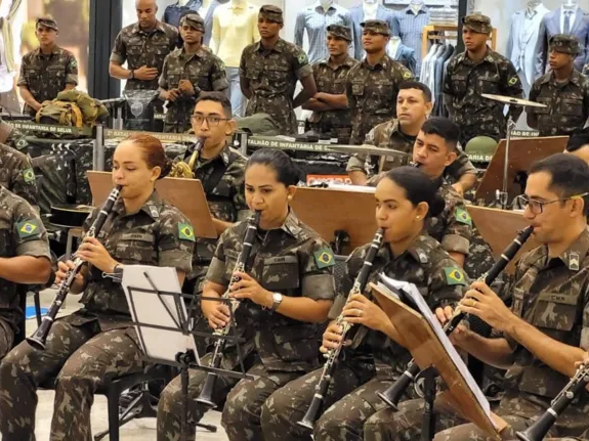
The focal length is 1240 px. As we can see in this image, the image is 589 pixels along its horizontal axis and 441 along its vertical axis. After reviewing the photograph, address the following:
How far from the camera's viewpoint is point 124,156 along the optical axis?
492cm

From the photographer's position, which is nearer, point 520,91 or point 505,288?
point 505,288

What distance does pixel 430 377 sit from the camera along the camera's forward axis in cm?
366

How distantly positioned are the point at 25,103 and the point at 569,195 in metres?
8.45

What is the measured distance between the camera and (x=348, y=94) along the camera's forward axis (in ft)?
31.5

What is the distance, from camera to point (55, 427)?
4.62 m

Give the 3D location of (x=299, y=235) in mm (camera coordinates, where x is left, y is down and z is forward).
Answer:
(-19, 58, 4639)

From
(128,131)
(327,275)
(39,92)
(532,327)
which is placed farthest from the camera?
(39,92)

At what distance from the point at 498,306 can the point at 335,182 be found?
3.54 metres

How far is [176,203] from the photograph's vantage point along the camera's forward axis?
565cm

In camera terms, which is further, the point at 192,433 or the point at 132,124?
the point at 132,124

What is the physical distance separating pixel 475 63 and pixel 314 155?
61.7 inches

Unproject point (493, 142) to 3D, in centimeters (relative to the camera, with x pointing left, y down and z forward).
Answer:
(-138, -54, 864)

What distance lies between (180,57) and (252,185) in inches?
231

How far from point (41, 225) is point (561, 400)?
8.10 ft

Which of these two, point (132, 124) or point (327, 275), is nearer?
point (327, 275)

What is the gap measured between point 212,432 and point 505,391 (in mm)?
2144

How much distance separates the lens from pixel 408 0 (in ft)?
39.0

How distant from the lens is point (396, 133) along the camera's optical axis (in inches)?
278

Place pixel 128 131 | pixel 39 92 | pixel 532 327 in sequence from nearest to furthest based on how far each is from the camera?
pixel 532 327
pixel 128 131
pixel 39 92

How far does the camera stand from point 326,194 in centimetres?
535

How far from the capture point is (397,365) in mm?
4346

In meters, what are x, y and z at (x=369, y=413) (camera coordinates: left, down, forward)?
(-0.25, 0.66, 4.20)
